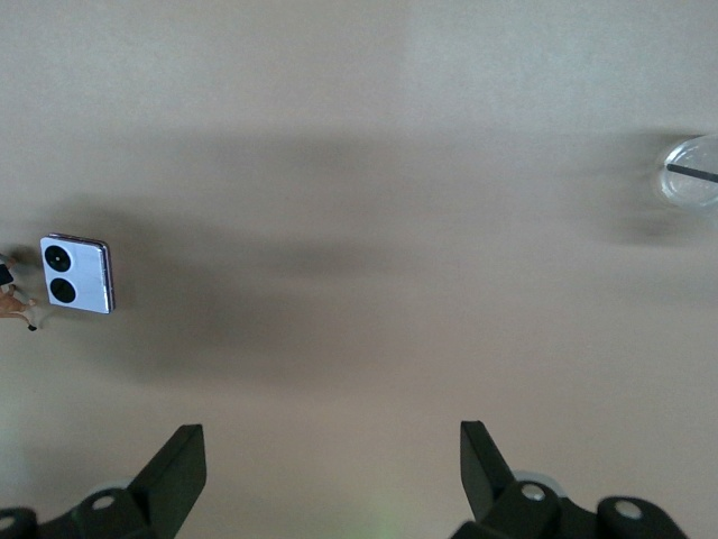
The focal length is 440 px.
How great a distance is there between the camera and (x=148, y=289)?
0.50 m

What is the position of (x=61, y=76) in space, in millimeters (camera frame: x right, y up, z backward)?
(-299, 193, -428)

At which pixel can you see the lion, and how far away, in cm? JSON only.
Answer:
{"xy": [12, 301], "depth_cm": 50.4}

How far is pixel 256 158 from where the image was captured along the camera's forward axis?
428 millimetres

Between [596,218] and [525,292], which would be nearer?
[596,218]

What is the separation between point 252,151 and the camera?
0.43 metres

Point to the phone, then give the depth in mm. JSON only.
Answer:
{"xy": [77, 275], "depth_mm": 489}

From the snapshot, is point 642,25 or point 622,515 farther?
point 642,25

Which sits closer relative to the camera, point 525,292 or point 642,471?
point 525,292

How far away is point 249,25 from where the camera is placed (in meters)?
0.39

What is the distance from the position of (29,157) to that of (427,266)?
1.451 feet

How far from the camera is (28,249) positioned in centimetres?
50.6

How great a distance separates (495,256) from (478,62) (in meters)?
0.18

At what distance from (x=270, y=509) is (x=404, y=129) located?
532 mm

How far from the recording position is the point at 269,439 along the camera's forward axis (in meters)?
0.56

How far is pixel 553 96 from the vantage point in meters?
0.37

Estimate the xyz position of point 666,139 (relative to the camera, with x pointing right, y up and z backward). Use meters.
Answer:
(0.263, 0.113, -0.370)

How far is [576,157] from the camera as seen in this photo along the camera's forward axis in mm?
385

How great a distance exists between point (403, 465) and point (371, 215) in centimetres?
31.9
